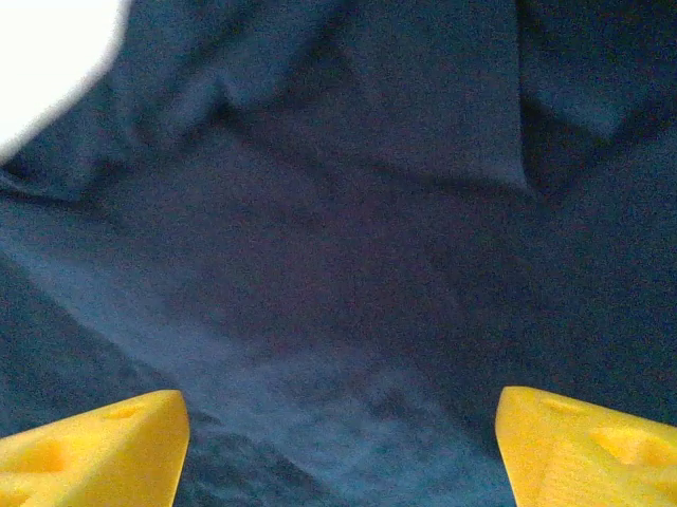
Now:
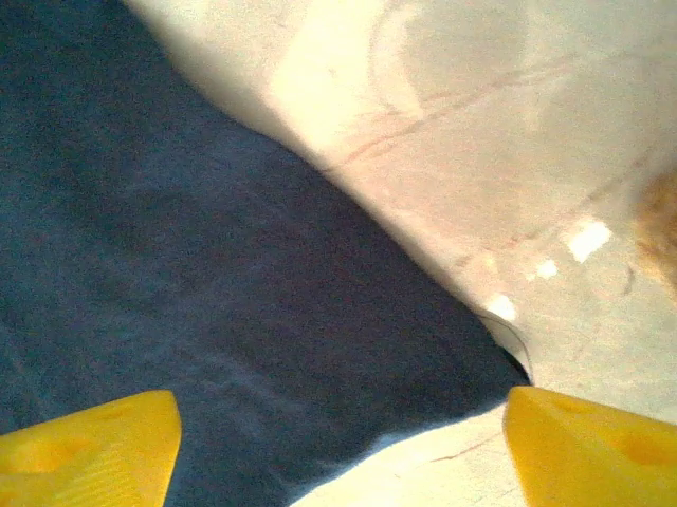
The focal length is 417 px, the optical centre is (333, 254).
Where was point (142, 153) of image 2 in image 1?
[527, 272]
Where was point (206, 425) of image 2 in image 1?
[418, 482]
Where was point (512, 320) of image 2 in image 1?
out of view
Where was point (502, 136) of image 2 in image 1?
out of view
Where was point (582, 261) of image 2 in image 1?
out of view
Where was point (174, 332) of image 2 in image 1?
[445, 399]
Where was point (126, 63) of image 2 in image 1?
[557, 215]
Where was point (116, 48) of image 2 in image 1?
[556, 202]
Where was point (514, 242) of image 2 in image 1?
out of view
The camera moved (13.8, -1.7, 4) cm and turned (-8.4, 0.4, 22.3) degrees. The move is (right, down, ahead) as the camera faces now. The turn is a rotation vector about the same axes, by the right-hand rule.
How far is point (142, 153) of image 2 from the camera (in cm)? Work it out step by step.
In image 1: (527, 272)
Lens distortion: small
With the camera's turn undone = (527, 272) rotated by (8.4, -0.4, -22.3) degrees = (507, 137)
Parallax in x = 507 - 142 = 365 px
Pixels from centre = 507 - 333 = 174 px
Depth = (focal length * move right - pixels from centre * move ahead) / parallax = (417 * 13.8 - 174 * 4) / 365 = (5754.6 - 696) / 365 = 5058.6 / 365 = 13.9 cm
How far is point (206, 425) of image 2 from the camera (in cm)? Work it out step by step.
In image 1: (418, 482)
Lens distortion: small
With the camera's turn undone = (418, 482) rotated by (8.4, -0.4, -22.3) degrees = (474, 365)
Parallax in x = 474 - 206 = 268 px
Pixels from centre = 474 - 333 = 141 px
Depth = (focal length * move right - pixels from centre * move ahead) / parallax = (417 * 13.8 - 141 * 4) / 268 = (5754.6 - 564) / 268 = 5190.6 / 268 = 19.4 cm
